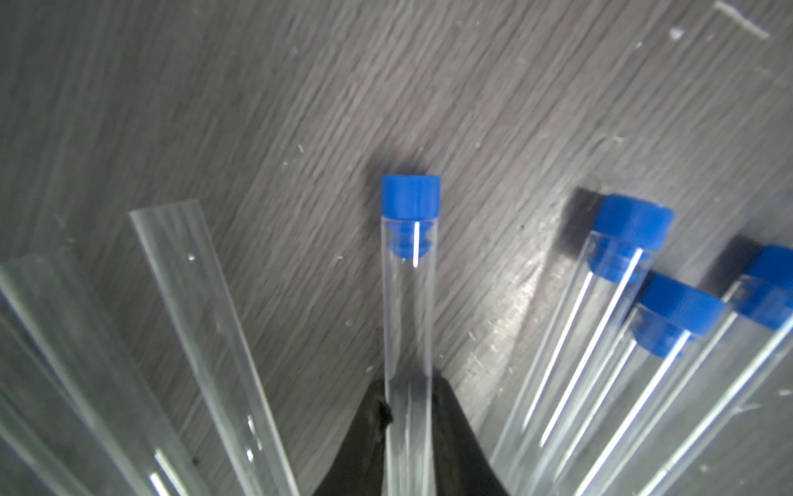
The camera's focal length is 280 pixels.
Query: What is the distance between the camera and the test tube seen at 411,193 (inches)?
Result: 2.8 in or so.
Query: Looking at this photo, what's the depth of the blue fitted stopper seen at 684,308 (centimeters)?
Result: Estimated at 7.5 cm.
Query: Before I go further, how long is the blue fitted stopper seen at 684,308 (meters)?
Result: Looks like 0.020 m.
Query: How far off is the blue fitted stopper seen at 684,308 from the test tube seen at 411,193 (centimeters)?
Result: Looks like 7.9 cm.
